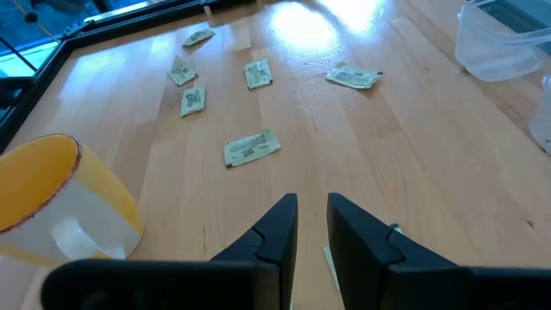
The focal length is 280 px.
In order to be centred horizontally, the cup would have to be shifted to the right.
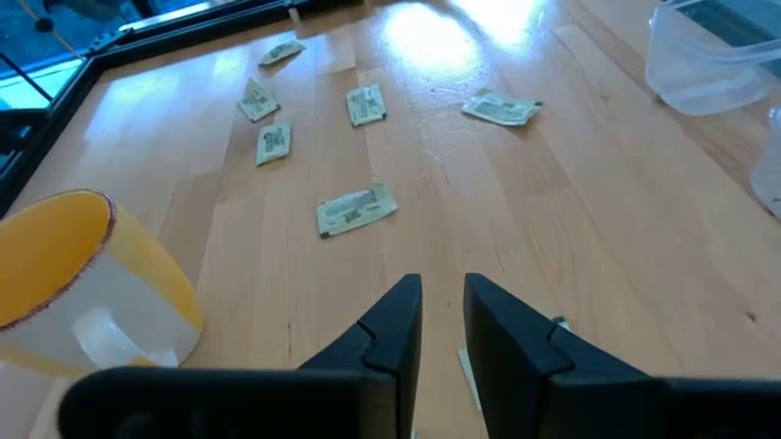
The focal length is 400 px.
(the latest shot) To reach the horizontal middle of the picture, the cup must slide right.
